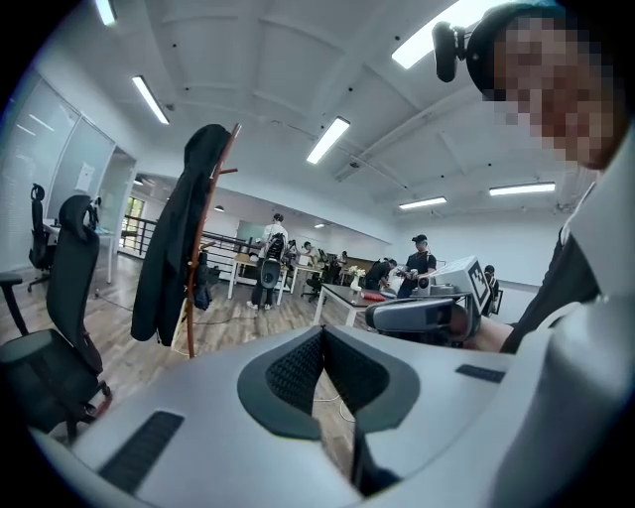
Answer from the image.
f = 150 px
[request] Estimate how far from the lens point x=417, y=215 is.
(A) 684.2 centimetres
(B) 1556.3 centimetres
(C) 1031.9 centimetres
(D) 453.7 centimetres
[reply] (D)
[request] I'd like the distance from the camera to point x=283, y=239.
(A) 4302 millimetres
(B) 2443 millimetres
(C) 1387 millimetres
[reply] (B)
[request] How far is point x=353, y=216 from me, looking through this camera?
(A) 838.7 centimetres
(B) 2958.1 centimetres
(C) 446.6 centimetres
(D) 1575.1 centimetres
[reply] (C)
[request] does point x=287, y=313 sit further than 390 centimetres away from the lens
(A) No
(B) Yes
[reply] (A)
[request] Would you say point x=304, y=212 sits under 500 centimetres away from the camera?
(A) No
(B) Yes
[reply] (B)
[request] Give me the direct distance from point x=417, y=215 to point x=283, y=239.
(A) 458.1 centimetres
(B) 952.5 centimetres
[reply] (A)
